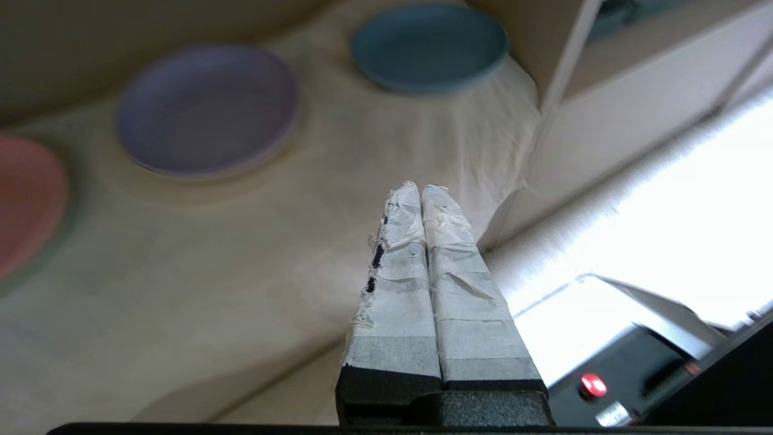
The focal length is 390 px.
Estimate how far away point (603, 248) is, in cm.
93.3
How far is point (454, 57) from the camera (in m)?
0.520
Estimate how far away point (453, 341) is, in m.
0.078
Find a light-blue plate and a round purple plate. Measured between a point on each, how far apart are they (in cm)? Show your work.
Light-blue plate: pixel (427, 47), depth ≈ 53.6 cm
Round purple plate: pixel (208, 110), depth ≈ 45.2 cm
Difference in the image plane ≈ 28.4 cm
Depth difference = 53.6 - 45.2 = 8.4 cm
Straight-line distance = √(difference in the image plane² + depth difference²) = √(28.4² + 8.4²) = 29.6 cm
